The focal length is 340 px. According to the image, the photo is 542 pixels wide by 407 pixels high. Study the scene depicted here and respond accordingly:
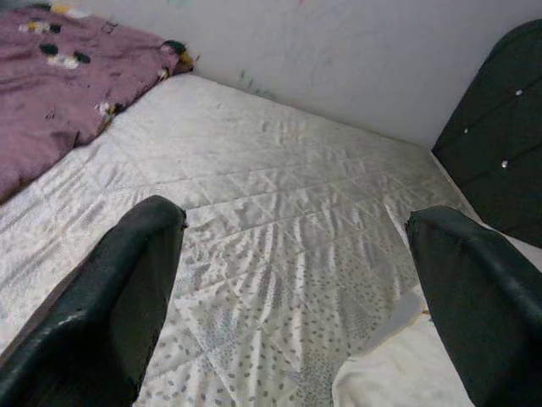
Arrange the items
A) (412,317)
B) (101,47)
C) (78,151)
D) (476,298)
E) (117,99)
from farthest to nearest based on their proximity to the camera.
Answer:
1. (101,47)
2. (117,99)
3. (78,151)
4. (412,317)
5. (476,298)

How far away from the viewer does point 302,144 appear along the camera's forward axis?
108.0 cm

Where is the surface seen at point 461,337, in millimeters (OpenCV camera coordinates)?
(44, 31, 78)

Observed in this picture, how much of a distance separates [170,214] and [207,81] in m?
1.29

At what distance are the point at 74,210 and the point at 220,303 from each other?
1.005ft

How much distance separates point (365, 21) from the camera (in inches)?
46.49

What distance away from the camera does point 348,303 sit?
608 mm

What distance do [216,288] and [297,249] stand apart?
0.644 feet

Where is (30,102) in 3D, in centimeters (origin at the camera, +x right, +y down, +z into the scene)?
(-55.6, -22.8, 79.7)

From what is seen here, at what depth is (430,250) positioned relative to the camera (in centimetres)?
9.1

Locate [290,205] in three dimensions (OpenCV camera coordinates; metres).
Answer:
(0.047, 0.011, 0.796)

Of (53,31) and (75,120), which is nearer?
(75,120)

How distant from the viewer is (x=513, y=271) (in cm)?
6.5

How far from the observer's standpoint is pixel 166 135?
0.89 meters

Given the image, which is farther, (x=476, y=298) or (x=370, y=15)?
(x=370, y=15)

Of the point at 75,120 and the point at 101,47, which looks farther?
the point at 101,47

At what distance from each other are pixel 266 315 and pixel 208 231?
0.654 ft

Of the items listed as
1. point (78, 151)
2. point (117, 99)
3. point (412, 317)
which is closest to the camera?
point (412, 317)

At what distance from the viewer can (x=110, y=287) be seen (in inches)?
2.35

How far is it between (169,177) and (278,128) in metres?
0.49

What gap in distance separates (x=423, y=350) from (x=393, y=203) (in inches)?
22.15

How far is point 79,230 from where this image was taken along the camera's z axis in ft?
1.86

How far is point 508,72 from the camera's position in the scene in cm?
106.1
